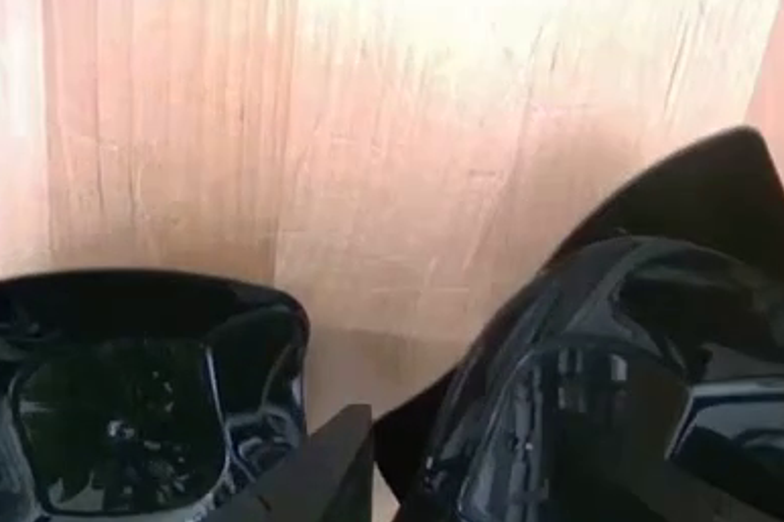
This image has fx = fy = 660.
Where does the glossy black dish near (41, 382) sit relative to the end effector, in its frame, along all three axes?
left: 8.3 cm / up: 0.2 cm / forward: 2.4 cm

